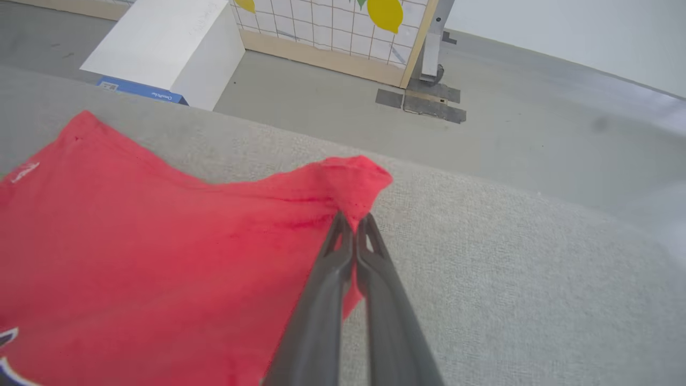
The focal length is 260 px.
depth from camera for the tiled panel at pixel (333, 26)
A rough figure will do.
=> Approximately 63 cm
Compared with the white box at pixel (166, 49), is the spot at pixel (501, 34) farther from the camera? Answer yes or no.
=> Yes
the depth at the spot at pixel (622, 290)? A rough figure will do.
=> Approximately 22 cm
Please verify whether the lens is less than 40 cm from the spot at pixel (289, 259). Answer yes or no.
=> Yes
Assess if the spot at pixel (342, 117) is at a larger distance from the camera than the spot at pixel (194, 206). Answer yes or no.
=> Yes
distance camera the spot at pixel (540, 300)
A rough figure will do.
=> Approximately 21 cm
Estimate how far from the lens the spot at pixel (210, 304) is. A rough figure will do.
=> Approximately 18 cm
